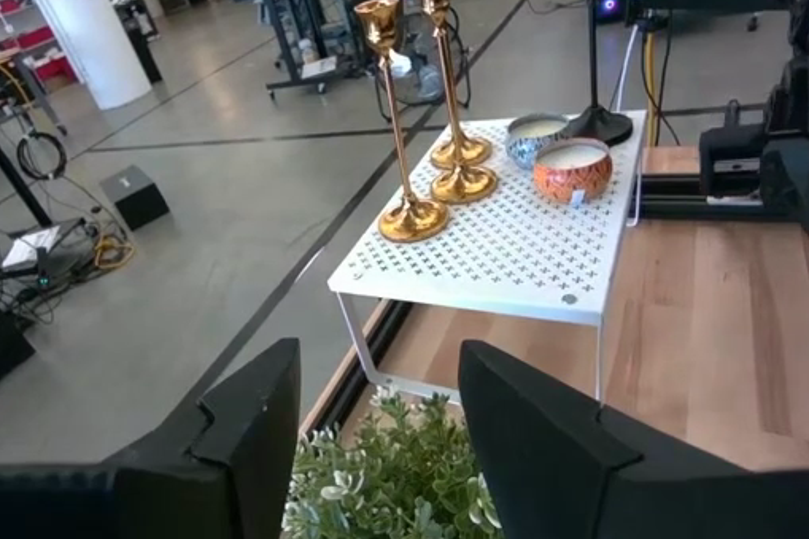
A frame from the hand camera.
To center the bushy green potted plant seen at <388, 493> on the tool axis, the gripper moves 1.6 centimeters right and 13.7 centimeters down.
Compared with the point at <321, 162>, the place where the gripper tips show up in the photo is lower.
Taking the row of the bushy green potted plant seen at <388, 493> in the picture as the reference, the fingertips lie above it.
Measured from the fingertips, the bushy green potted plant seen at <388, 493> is 17.4 centimeters away.
